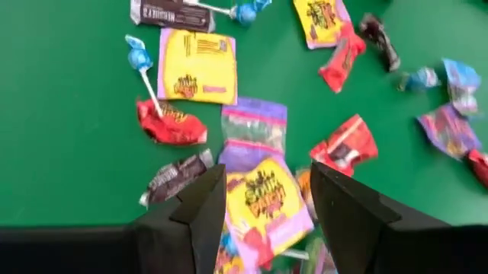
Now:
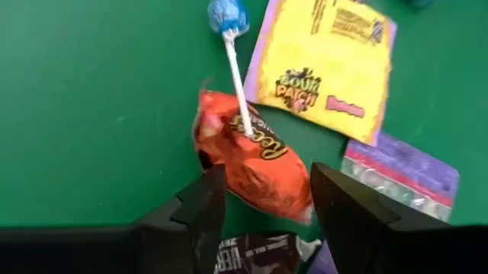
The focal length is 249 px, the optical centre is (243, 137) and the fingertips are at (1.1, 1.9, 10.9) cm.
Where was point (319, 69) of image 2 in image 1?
[195, 73]
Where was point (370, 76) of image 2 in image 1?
[224, 70]
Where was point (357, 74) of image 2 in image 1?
[217, 70]
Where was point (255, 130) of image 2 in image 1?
[168, 112]
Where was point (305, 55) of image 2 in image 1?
[185, 68]
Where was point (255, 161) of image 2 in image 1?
[173, 125]
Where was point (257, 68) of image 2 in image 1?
[162, 82]
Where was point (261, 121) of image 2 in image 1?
[171, 106]
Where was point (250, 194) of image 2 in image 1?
[173, 141]
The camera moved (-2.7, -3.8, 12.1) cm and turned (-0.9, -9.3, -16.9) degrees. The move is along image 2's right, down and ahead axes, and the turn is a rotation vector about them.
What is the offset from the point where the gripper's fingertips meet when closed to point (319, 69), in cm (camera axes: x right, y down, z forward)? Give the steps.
Same point in image 1: (195, 73)
Lens distortion: small
With the camera's turn undone = (195, 73) rotated by (0.9, 9.3, 16.9) degrees = (256, 64)
Parallax in x = 256 - 319 = -63 px
Pixels from centre = 256 - 243 = 13 px
Depth = (focal length × move right - pixels from centre × move ahead) / parallax = (249 × (-2.7) - 13 × 12.1) / (-63) = (-672.3 - 157.3) / (-63) = -829.6 / (-63) = 13.2 cm
Right of the camera = (x - centre x) × depth / focal length = (319 - 243) × 13.2 / 249 = 4.0 cm
Down from the camera = (y - centre y) × depth / focal length = (69 - 137) × 13.2 / 249 = -3.6 cm
Offset = (right, down, depth) - fingertips = (4.0, -3.6, 13.2) - (1.1, 1.9, 10.9) = (2.9, -5.5, 2.3) cm
Between the fingers? no
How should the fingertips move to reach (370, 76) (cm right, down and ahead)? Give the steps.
Same point in image 1: (224, 70)
Lens distortion: small
With the camera's turn undone = (224, 70) rotated by (0.9, 9.3, 16.9) degrees = (285, 69)
Parallax in x = 285 - 370 = -85 px
Pixels from centre = 285 - 243 = 42 px
Depth = (focal length × move right - pixels from centre × move ahead) / parallax = (249 × (-2.7) - 42 × 12.1) / (-85) = (-672.3 - 508.2) / (-85) = -1180.5 / (-85) = 13.9 cm
Right of the camera = (x - centre x) × depth / focal length = (370 - 243) × 13.9 / 249 = 7.1 cm
Down from the camera = (y - centre y) × depth / focal length = (76 - 137) × 13.9 / 249 = -3.4 cm
Offset = (right, down, depth) - fingertips = (7.1, -3.4, 13.9) - (1.1, 1.9, 10.9) = (6.0, -5.3, 3.0) cm
Between the fingers? no
